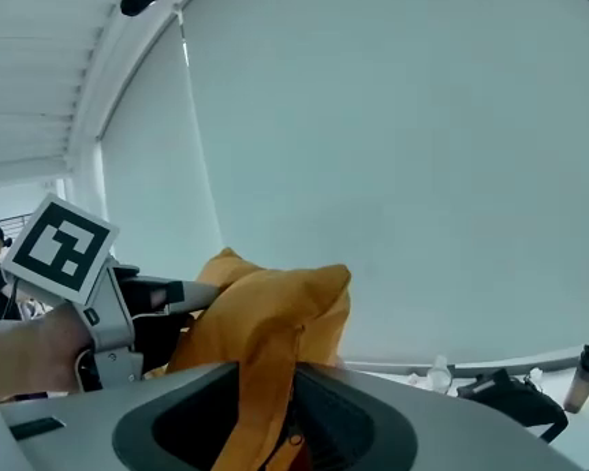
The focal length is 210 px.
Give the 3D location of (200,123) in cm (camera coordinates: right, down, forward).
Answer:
(-43.2, -54.2, 86.1)

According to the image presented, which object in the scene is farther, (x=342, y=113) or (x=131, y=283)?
(x=342, y=113)

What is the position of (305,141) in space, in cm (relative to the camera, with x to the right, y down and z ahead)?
(3.8, -30.6, 64.6)

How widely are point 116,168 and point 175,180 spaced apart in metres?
1.063

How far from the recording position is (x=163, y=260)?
121.4 centimetres

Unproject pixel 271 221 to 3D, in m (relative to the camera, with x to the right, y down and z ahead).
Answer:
(-0.085, -0.051, 0.752)

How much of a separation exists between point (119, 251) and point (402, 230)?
2324 mm

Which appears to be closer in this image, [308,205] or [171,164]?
[308,205]

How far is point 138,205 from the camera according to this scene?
1277mm

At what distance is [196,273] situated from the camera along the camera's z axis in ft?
3.445

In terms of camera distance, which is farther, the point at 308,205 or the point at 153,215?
the point at 153,215

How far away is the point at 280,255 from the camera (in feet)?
2.478

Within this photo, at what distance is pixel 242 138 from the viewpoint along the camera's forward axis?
2.491ft

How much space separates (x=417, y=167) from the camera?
0.505 meters

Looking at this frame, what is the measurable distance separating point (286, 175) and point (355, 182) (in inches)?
9.30

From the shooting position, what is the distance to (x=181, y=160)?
3.180 ft

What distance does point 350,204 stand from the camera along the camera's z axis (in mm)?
612

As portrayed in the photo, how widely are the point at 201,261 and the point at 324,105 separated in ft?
2.929

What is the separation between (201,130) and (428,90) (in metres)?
0.894

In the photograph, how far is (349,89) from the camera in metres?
0.551

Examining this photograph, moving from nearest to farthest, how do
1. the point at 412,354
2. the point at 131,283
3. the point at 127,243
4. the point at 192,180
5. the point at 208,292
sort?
1. the point at 131,283
2. the point at 208,292
3. the point at 412,354
4. the point at 192,180
5. the point at 127,243

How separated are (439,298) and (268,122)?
79.4cm

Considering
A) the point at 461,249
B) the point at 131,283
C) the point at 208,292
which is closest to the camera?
the point at 131,283
